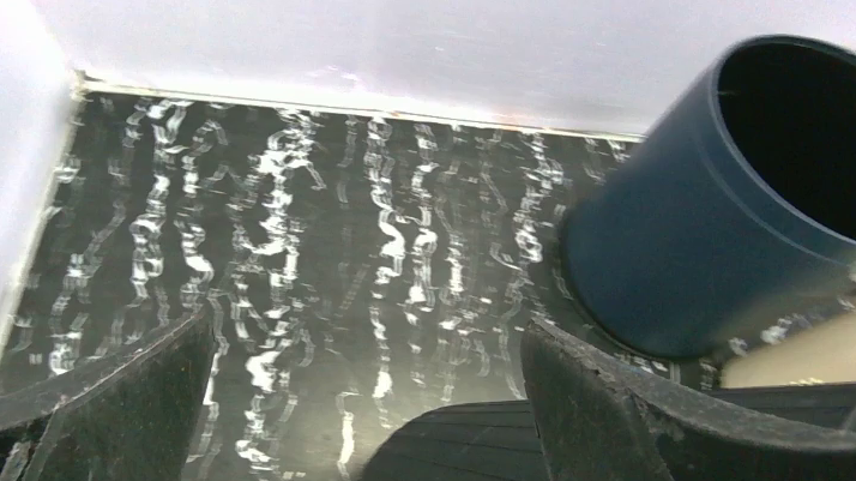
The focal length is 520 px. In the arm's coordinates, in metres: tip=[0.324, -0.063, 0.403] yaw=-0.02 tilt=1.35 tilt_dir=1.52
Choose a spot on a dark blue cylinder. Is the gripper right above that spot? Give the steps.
Dark blue cylinder: at (729, 232)
Spot straight below the gripper: (309, 465)
Offset right in the image ≈ 0.314 m
Offset up in the image ≈ 0.159 m
Image right, in the arm's axes = (cos(yaw), sin(yaw)) = (cos(-0.02), sin(-0.02)) = (1.000, -0.020)
Image up, in the arm's axes = (-sin(yaw), cos(yaw)) = (0.020, 1.000)
Move = offset right * image right + offset up * image up = 0.314 * (1.000, -0.020) + 0.159 * (0.020, 1.000) = (0.317, 0.153) m
Goal = tip + move = (0.324, -0.063) + (0.317, 0.153) = (0.641, 0.090) m
Distance to move = sqrt(0.317^2 + 0.153^2) = 0.352 m
Lined up (within 0.02 m)? 0.352 >= 0.02, so no
